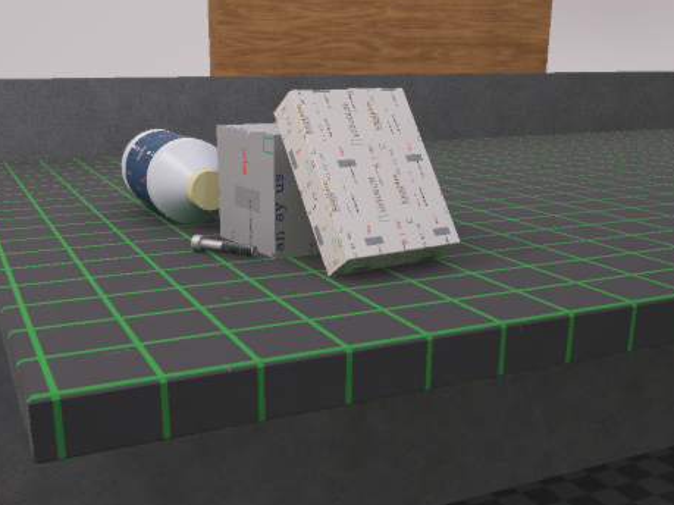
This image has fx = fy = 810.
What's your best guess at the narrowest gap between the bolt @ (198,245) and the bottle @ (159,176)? 5.1 centimetres
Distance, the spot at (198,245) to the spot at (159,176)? 10.3 centimetres
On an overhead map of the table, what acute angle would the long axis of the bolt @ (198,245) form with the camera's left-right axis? 28 degrees
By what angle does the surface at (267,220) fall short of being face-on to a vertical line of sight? 90 degrees
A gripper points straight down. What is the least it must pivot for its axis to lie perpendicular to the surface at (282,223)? 90 degrees
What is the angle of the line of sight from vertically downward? 77 degrees
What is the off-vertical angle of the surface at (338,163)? 35 degrees
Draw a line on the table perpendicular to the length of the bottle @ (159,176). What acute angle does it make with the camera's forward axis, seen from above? 63 degrees
